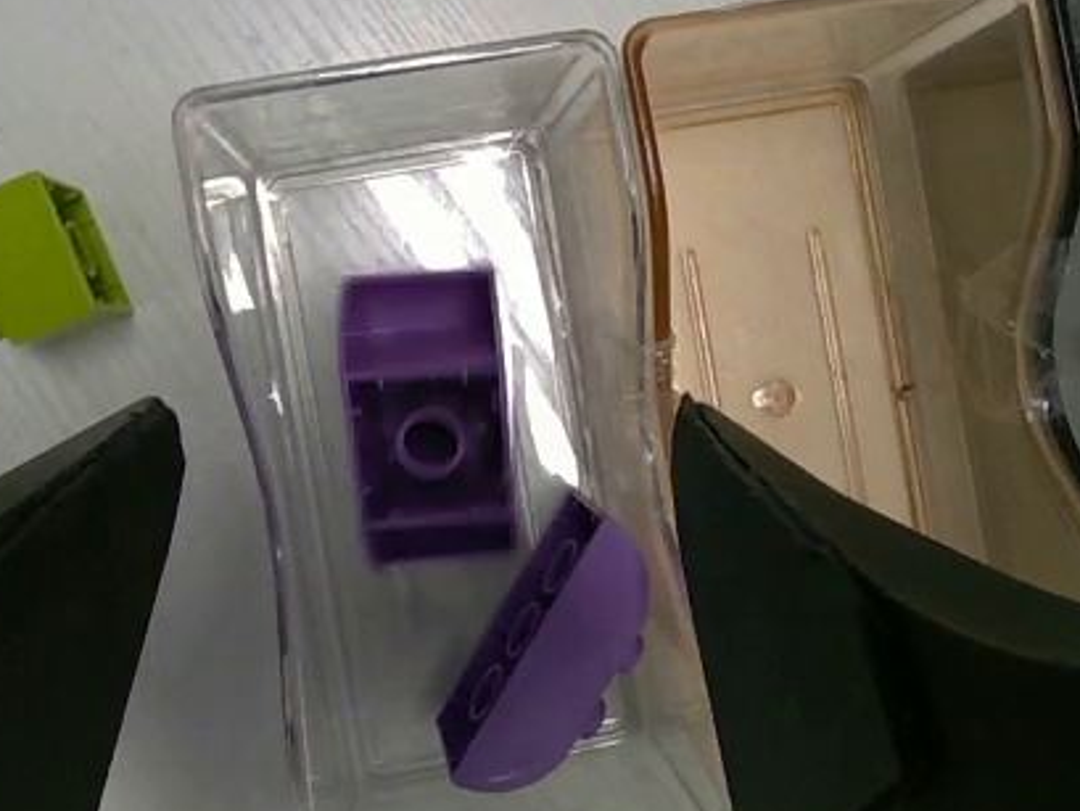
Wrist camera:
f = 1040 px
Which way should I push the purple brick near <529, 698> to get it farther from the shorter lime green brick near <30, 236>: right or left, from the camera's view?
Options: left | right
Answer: right
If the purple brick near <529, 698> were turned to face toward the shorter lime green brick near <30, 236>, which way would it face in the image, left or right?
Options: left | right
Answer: left
